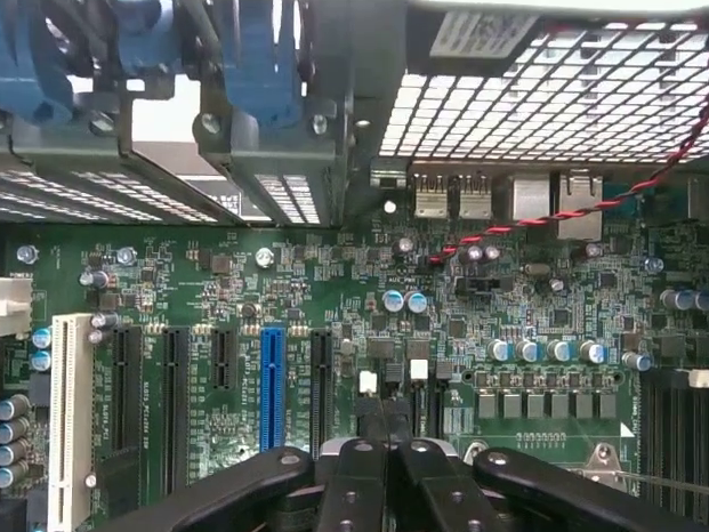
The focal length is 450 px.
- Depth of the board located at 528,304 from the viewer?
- 19.5 centimeters
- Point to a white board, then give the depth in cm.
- There isn't a white board in this view.
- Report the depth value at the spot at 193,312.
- 19.1 centimeters
